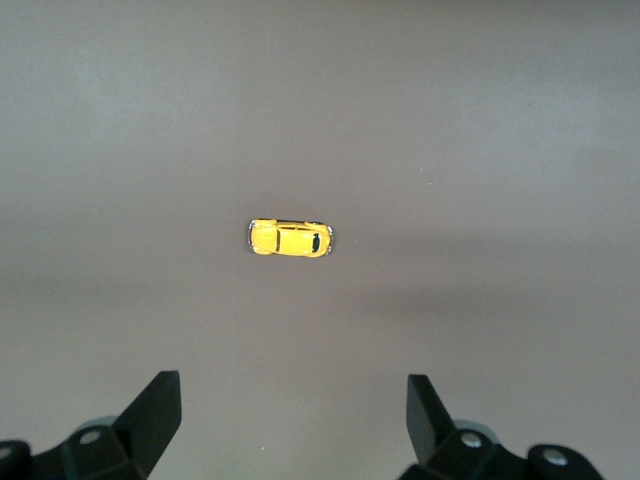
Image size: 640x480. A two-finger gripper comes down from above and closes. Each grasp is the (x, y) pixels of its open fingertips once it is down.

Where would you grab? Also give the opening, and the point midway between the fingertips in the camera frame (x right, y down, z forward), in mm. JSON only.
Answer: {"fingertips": [[289, 256], [290, 214]], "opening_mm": 59, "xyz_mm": [-44, -8, 524]}

